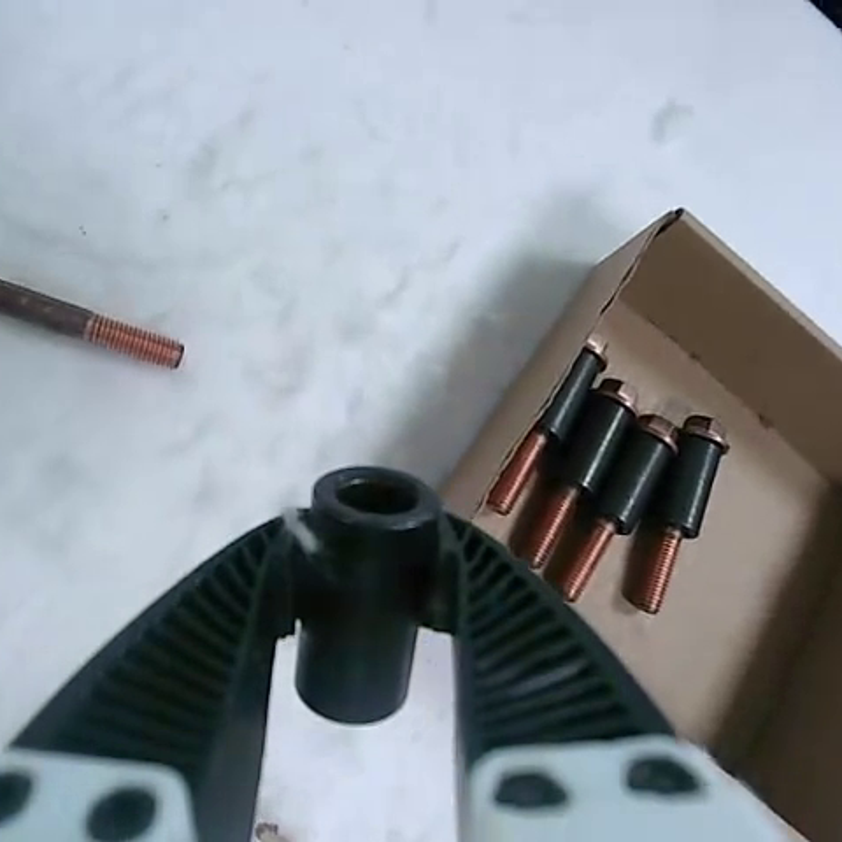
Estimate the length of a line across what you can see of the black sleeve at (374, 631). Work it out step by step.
True span ≈ 4.4 cm
Edges: (374, 467), (374, 723)
Apparent span = 723 - 467 = 256 px
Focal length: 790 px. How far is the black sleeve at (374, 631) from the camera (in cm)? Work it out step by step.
Distance = focal length × true span / apparent span = 790 × 4.4 / 256 = 13.6 cm
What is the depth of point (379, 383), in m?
0.271
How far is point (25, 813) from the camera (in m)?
0.071
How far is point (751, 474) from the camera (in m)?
0.308
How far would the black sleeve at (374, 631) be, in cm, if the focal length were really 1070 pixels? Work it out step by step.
Distance = focal length × true span / apparent span = 1070 × 4.4 / 256 = 18.4 cm
